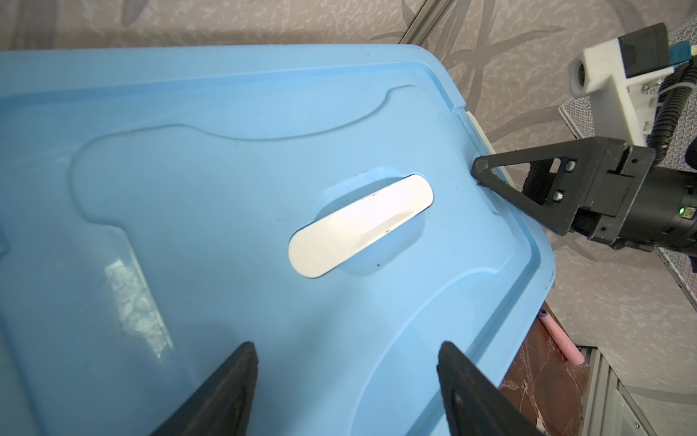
(1) Along the gripper's forward direction, how far do the fingertips have left to the blue lid?
Solution: 5 cm.
(2) Current distance from fingertips to the white handle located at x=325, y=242?
a: 5 cm
b: 10 cm
Solution: a
(3) how much sideways and how much vertical for the gripper to target the blue lid
a: right: 8 cm; up: 6 cm
b: left: 8 cm; down: 6 cm
c: right: 8 cm; down: 6 cm
d: left: 8 cm; up: 6 cm
Solution: d
